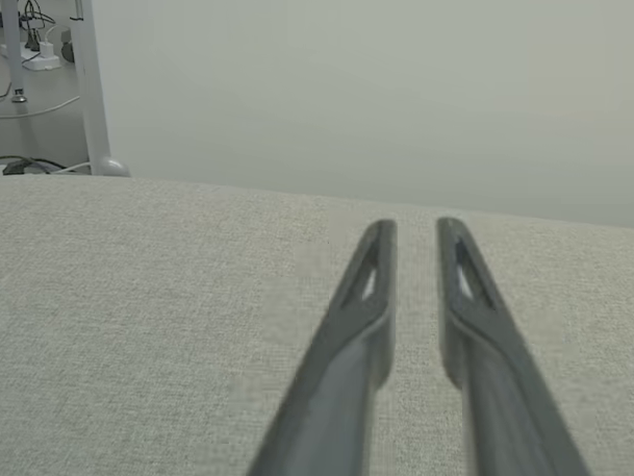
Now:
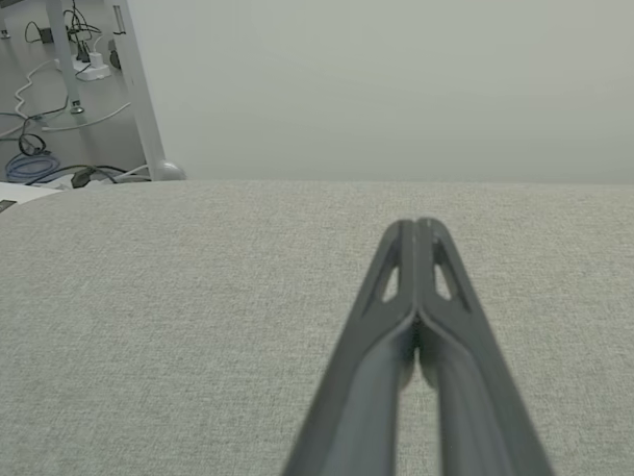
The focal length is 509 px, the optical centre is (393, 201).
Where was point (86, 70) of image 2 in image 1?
[35, 59]
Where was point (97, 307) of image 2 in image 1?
[17, 303]
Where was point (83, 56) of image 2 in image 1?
[33, 45]
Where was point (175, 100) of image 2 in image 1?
[129, 95]
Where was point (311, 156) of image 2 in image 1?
[268, 168]
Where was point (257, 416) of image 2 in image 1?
[189, 434]
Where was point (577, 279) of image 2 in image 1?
[535, 310]
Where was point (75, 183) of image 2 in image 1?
[7, 173]
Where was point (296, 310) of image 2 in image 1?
[241, 322]
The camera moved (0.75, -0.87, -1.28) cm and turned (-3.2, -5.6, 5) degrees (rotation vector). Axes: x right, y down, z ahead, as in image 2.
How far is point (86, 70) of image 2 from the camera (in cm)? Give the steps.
In image 1: (35, 59)
Lens distortion: too large to triangulate
Depth by eye ~ 168.8 cm
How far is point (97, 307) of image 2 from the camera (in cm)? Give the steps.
In image 1: (17, 303)
Lens distortion: too large to triangulate
Depth by eye ~ 31.4 cm
